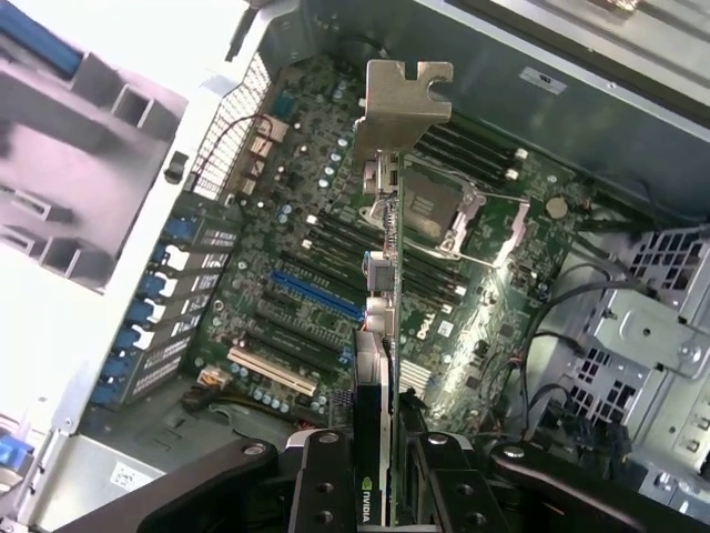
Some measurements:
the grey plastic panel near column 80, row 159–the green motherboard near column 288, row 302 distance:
24.6 centimetres
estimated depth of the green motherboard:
40.7 centimetres
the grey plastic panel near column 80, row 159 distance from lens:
41.8 centimetres
